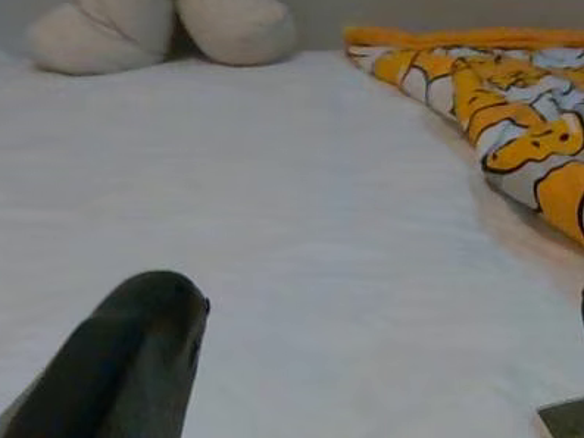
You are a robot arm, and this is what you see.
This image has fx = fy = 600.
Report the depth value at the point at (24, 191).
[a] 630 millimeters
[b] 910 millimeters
a
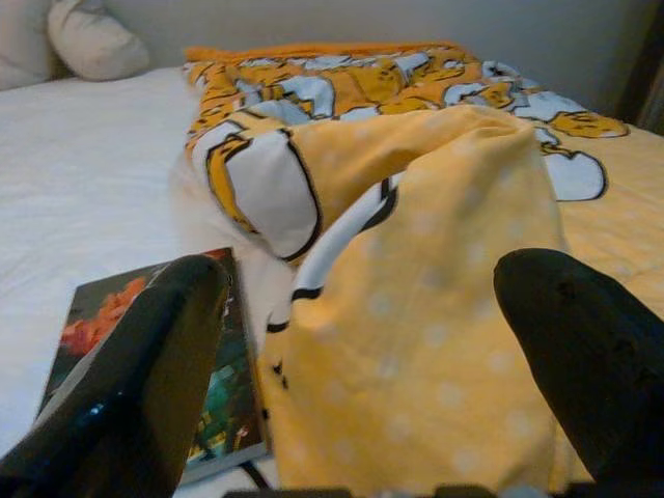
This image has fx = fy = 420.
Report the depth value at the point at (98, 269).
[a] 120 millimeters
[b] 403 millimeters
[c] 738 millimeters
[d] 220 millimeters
b
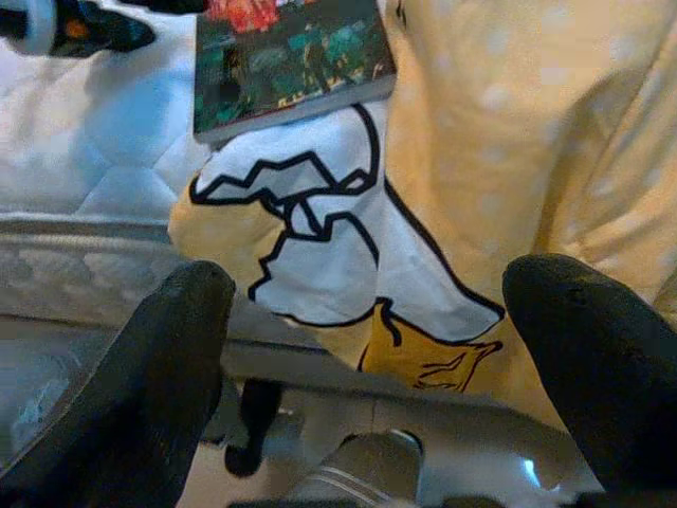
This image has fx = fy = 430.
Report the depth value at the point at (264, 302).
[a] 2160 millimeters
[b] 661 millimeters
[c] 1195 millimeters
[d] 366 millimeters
d
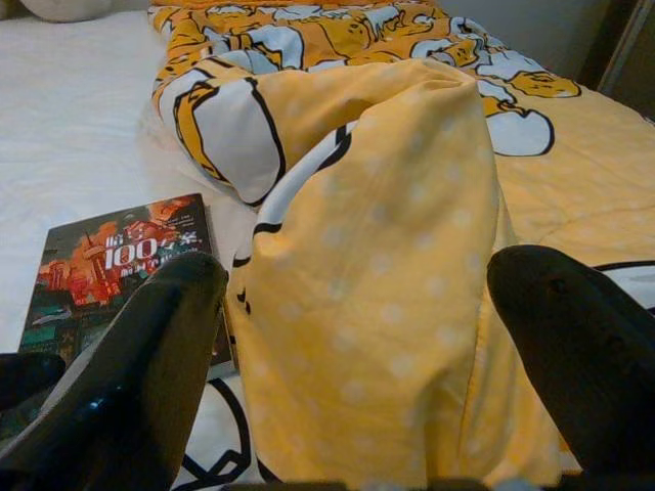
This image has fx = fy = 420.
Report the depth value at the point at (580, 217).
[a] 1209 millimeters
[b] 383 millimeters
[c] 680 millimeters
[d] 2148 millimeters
b
